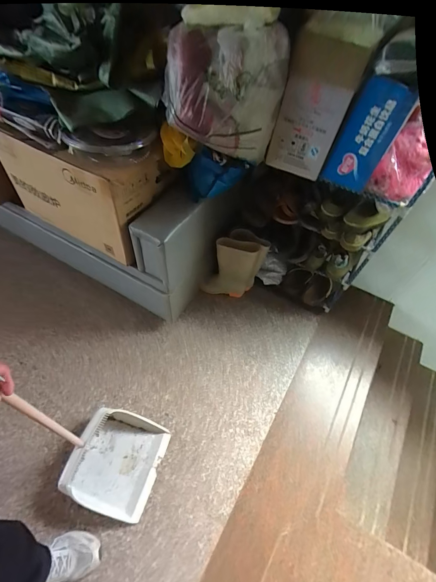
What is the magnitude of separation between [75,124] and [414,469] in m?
1.86

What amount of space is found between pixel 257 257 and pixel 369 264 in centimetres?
56.5

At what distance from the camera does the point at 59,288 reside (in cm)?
137.6

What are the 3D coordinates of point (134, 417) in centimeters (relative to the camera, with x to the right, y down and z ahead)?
(-28.5, 43.3, 103.9)

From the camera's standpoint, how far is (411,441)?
139.2cm

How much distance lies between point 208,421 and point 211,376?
16.4cm

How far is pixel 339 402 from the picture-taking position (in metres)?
1.14

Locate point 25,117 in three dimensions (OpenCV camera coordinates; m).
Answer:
(-0.589, -0.530, 0.930)

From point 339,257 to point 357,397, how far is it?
549 mm

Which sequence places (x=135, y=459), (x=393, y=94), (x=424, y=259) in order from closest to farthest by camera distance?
(x=393, y=94) < (x=135, y=459) < (x=424, y=259)

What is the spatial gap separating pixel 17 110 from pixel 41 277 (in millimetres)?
747

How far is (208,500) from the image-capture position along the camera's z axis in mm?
931

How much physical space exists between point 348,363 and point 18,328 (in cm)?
137.0

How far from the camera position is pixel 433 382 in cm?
162.3

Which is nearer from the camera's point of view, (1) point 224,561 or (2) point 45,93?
(1) point 224,561

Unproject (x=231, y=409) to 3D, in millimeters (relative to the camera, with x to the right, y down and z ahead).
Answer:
(49, 425, 1093)

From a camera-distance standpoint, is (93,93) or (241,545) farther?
(93,93)

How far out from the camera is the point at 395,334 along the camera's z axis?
1.54 meters

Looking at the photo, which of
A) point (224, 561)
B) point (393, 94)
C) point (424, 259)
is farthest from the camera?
point (424, 259)

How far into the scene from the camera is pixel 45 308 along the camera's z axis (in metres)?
1.31

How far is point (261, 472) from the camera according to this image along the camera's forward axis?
3.257 ft

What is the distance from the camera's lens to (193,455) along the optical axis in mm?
1003
